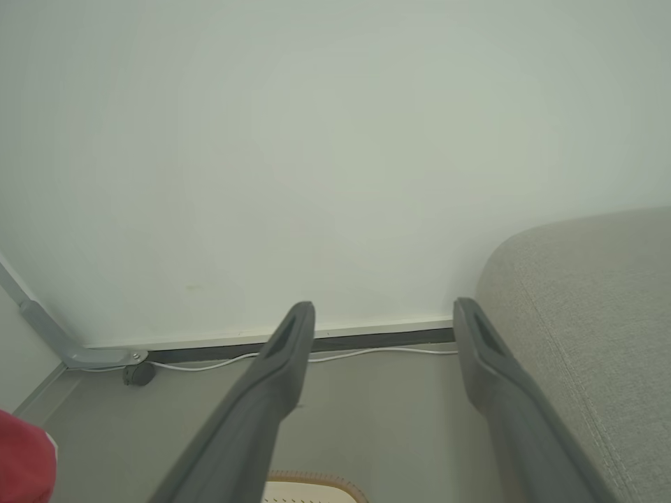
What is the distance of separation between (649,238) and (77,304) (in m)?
1.061

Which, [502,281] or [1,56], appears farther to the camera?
[1,56]

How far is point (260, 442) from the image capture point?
0.071m

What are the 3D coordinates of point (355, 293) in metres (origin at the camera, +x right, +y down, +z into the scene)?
(0.041, 0.087, 0.719)

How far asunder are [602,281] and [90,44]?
73.2cm

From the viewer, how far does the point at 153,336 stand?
0.867m

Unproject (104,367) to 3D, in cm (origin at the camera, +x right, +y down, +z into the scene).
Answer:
(-55.0, 27.8, 86.4)

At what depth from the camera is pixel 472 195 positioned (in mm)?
575

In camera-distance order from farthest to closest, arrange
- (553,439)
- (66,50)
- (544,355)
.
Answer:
1. (66,50)
2. (544,355)
3. (553,439)

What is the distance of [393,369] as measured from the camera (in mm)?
707

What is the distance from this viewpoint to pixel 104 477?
643 mm

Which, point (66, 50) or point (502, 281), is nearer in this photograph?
point (502, 281)

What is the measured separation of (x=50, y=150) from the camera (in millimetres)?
648

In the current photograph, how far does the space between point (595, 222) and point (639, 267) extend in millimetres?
128

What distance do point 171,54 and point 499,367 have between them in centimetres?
62.1

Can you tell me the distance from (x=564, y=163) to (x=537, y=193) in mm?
61

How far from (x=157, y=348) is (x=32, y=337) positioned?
25.4cm

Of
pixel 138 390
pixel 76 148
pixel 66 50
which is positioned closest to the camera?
pixel 66 50

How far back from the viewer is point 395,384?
2.209 feet

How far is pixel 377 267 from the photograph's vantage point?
0.680 meters

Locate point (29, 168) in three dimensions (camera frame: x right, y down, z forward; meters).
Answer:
(-0.540, -0.145, 0.671)

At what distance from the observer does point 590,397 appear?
0.222 m

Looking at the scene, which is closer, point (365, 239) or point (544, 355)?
point (544, 355)
